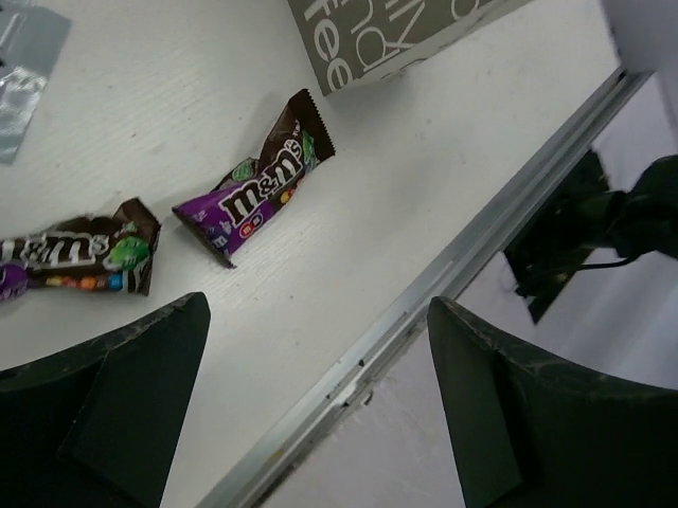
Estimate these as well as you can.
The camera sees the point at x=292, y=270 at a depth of 318 millimetres.
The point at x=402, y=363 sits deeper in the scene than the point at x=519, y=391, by 294 millimetres.
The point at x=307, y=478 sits 332 millimetres from the camera.
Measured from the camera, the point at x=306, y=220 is 322 millimetres away.
